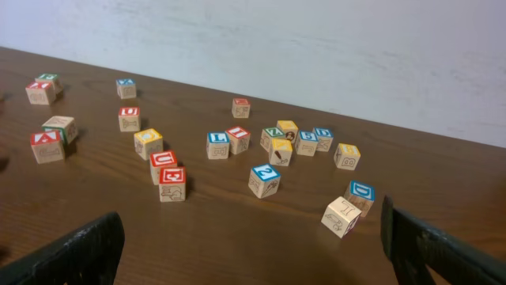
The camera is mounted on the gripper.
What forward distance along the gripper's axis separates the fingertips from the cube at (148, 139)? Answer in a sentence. The forward offset of the cube at (148, 139) from the gripper's fingertips along the approach axis is 25.5 centimetres.
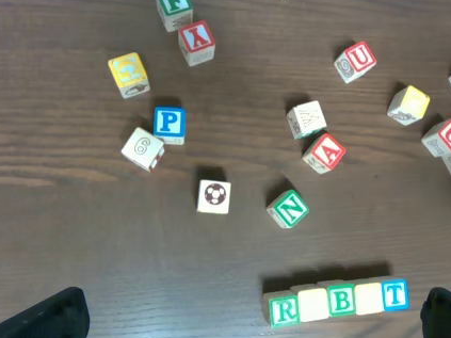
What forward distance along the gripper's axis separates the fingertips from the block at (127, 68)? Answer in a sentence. The forward offset of the block at (127, 68) from the gripper's fingertips along the approach axis is 28.4 centimetres.
